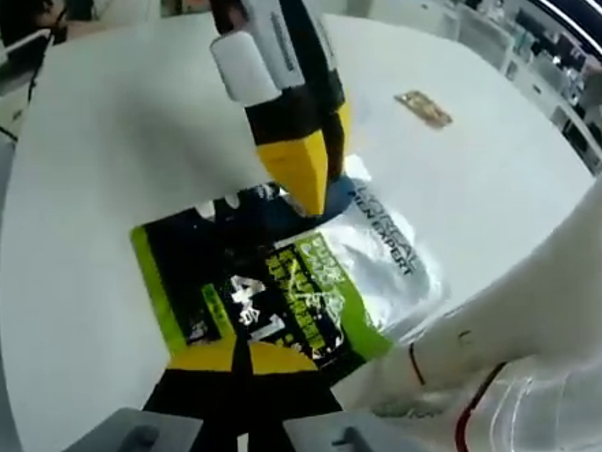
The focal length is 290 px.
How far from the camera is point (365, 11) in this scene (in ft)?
8.15

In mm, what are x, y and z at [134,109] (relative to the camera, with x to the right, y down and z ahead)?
(-134, -97, 197)

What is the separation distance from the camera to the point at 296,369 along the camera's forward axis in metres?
0.08

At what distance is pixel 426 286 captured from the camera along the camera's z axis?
0.16 meters

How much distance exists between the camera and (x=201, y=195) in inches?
6.47

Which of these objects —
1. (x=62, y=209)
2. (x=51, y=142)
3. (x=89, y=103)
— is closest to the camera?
(x=62, y=209)

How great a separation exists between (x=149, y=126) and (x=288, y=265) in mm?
149

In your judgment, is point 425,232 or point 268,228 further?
point 425,232

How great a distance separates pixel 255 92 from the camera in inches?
4.28

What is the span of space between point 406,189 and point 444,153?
9.0cm

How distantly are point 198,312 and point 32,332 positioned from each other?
0.09 m

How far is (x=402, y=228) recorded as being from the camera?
185mm

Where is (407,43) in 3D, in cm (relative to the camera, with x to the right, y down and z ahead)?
(24.2, -36.8, 48.8)

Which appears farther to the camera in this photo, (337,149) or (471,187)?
(471,187)

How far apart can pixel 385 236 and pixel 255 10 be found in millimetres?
142

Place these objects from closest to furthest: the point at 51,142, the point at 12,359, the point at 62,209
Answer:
1. the point at 12,359
2. the point at 62,209
3. the point at 51,142

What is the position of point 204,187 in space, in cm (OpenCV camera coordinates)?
(-5.8, -2.3, 16.8)

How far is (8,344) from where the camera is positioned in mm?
82

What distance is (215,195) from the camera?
0.547 feet

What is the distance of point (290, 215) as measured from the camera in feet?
0.55

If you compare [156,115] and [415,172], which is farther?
[415,172]

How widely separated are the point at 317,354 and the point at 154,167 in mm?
148

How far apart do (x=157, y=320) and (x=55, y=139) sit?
17.6 cm
